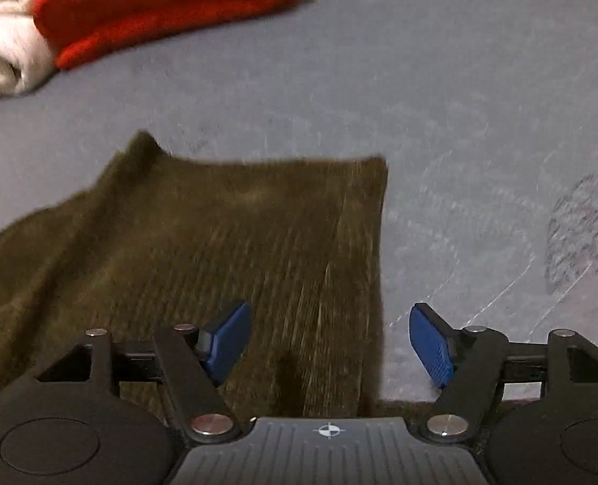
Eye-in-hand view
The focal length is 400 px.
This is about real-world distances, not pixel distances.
[request] So how far is pixel [321, 120] from pixel [131, 256]?
[reply] around 0.220 m
[request] Find the distance between pixel [131, 256] and the camera.
[reply] around 0.274 m
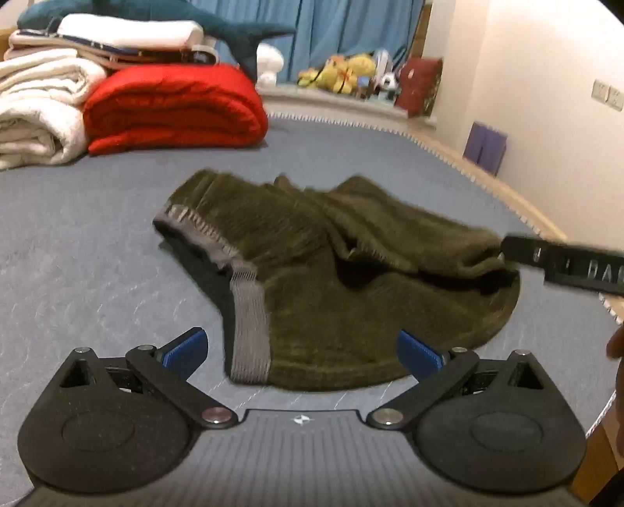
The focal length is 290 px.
[request] So how far is pixel [361, 464] from pixel [246, 62]?
[reply] around 1.079 m
[request] Find the distance between pixel [235, 330] and the camera.
[reply] around 0.285 m
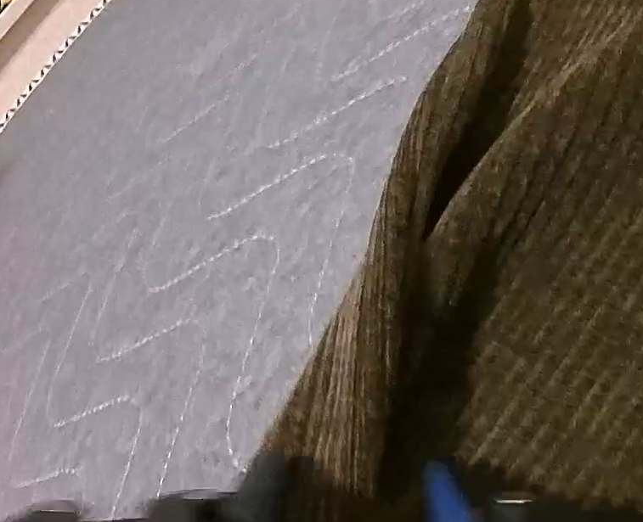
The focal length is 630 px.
[request] So how far is pixel [268, 227] from pixel [260, 72]?
[reply] around 0.156 m
[request] Find the distance between pixel [52, 67] and the camera.
[reply] around 1.057 m
